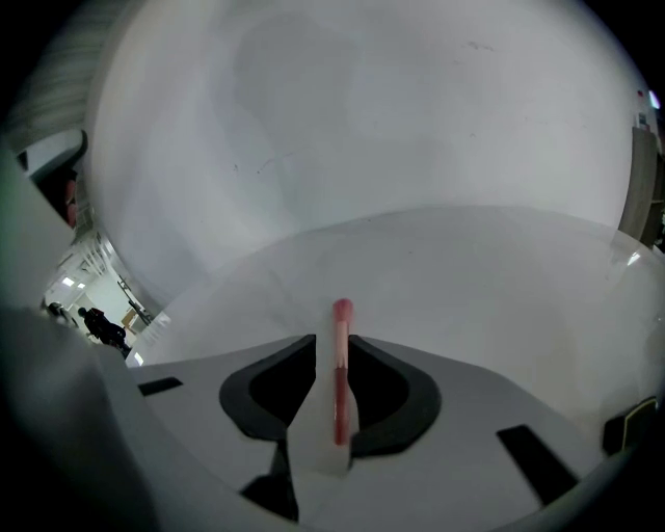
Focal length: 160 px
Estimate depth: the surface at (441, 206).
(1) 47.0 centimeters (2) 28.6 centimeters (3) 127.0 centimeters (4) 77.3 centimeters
2

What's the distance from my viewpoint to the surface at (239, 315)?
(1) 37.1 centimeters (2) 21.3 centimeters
2

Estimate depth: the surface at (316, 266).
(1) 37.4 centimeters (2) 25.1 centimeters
2

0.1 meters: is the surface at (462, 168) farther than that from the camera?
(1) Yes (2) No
1

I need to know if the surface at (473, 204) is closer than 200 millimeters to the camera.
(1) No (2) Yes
1

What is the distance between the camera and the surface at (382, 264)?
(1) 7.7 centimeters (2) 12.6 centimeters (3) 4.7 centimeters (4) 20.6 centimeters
4

